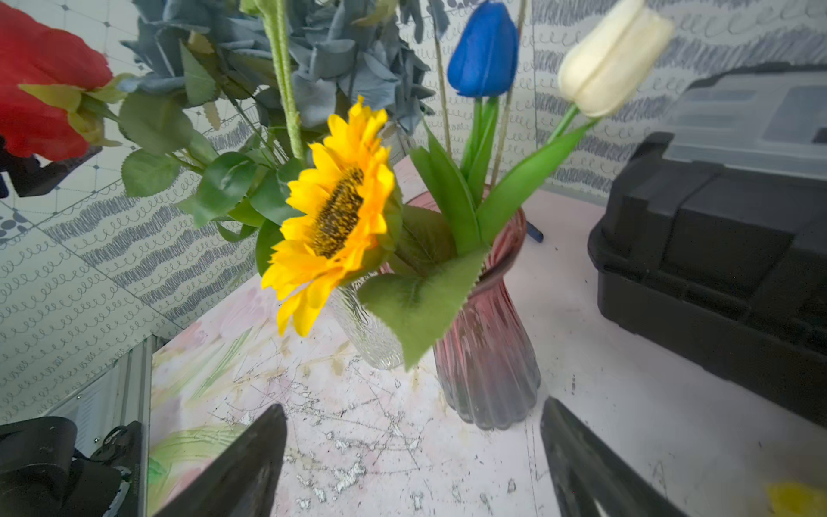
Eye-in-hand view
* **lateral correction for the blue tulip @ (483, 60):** right
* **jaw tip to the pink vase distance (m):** 0.14
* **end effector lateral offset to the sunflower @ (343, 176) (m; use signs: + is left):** 0.03
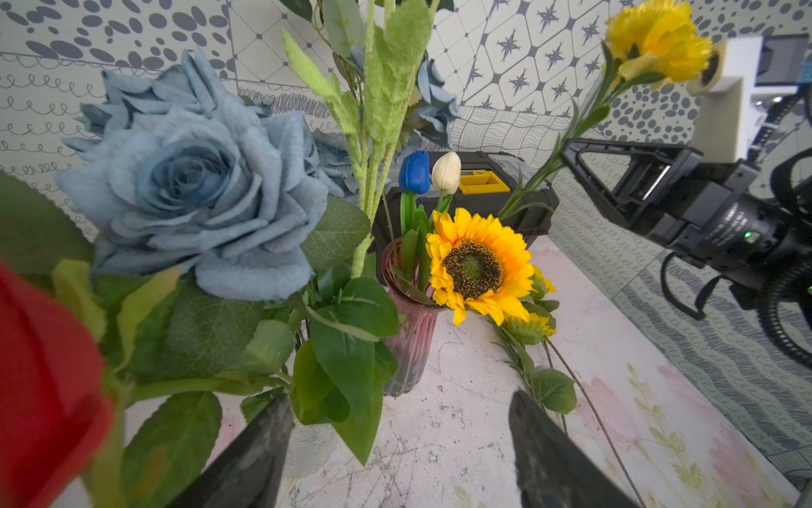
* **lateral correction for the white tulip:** right
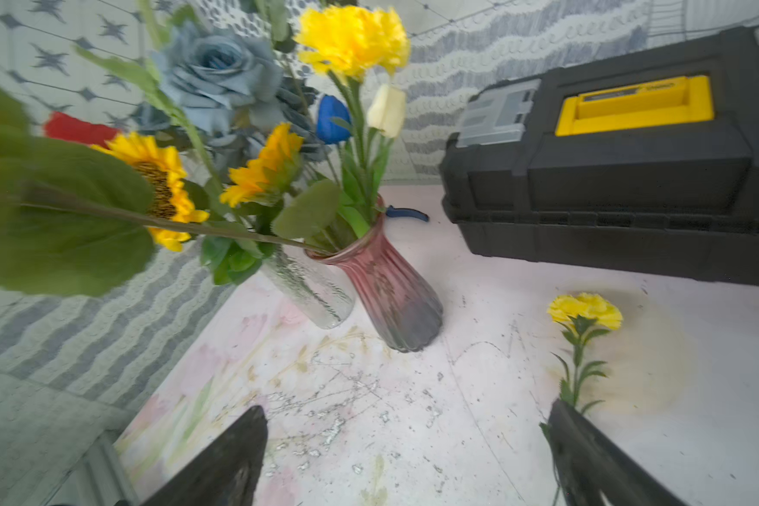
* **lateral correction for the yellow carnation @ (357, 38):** left
